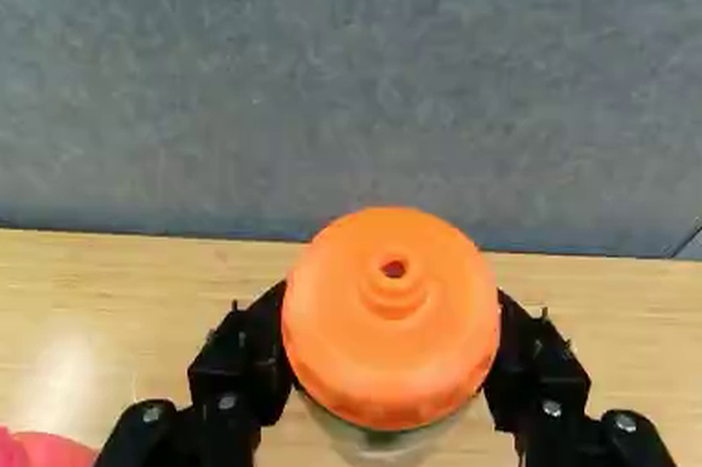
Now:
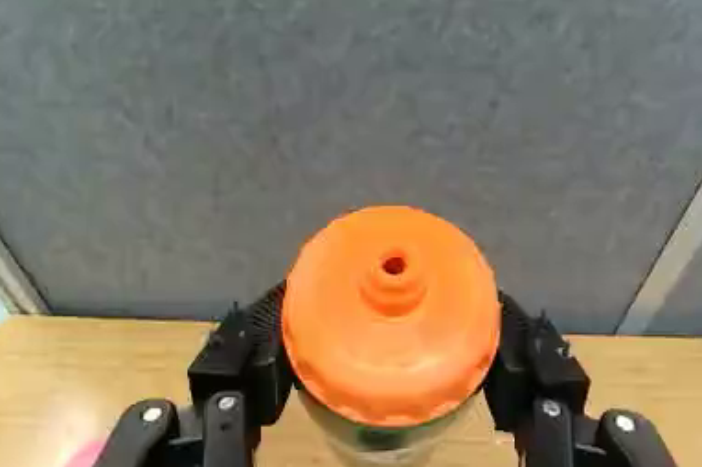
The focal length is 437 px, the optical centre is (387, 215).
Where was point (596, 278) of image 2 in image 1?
[668, 188]
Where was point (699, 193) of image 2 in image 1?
out of view
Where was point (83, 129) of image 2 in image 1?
out of view
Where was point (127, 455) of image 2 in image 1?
on the gripper
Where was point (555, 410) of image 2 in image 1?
on the gripper
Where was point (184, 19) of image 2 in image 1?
out of view
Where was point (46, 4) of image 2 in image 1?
out of view
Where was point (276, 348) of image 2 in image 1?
on the gripper
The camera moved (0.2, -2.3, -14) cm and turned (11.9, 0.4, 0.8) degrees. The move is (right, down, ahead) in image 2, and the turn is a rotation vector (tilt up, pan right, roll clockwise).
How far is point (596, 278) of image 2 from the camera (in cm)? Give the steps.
In image 1: (668, 188)
Lens distortion: small
Corrected for the turn = (668, 188) rotated by (-11.9, -0.4, -0.8) degrees = (666, 275)
Parallax in x = 666 - 596 = 70 px
Pixels from centre = 666 - 387 = 279 px
Depth = (focal length * move right - pixels from centre * move ahead) / parallax = (437 * 0.2 - 279 * (-14)) / 70 = (87.4 - (-3906)) / 70 = 3993.4 / 70 = 57.0 cm
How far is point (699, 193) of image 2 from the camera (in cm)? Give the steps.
In image 1: out of view, so can't triangulate
Estimated depth: about 48.1 cm
